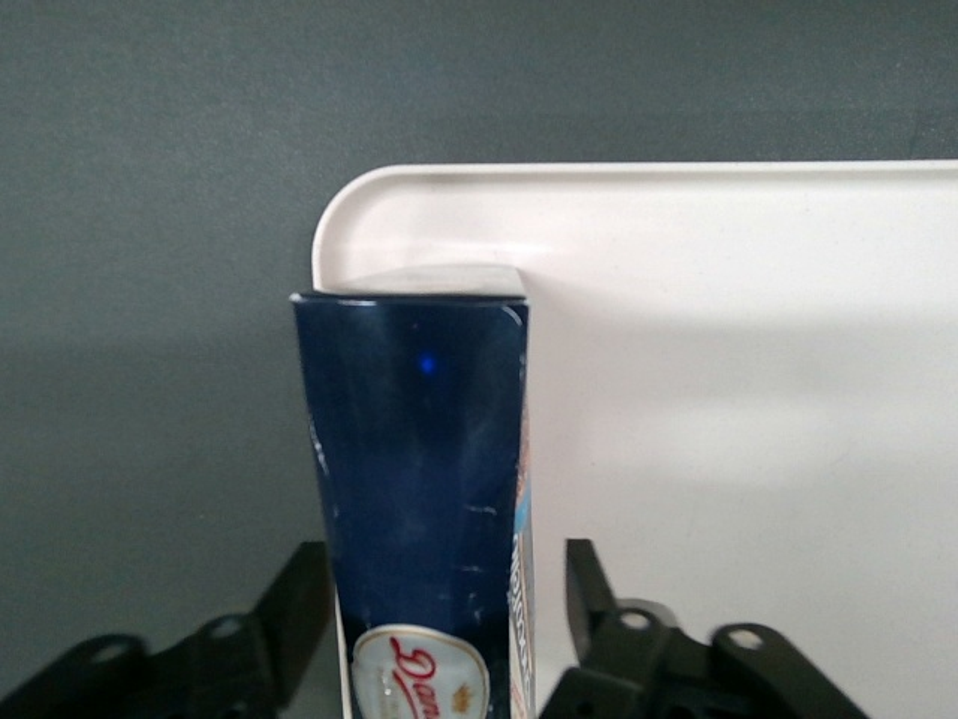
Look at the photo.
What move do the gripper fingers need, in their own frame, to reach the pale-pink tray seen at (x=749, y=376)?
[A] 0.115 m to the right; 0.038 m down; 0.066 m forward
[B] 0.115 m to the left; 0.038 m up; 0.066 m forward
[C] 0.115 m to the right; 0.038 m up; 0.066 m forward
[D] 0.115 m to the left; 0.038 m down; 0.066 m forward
[C] 0.115 m to the right; 0.038 m up; 0.066 m forward
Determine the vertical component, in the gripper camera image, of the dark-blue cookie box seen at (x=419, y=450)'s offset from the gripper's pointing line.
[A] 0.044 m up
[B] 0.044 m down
[A] 0.044 m up
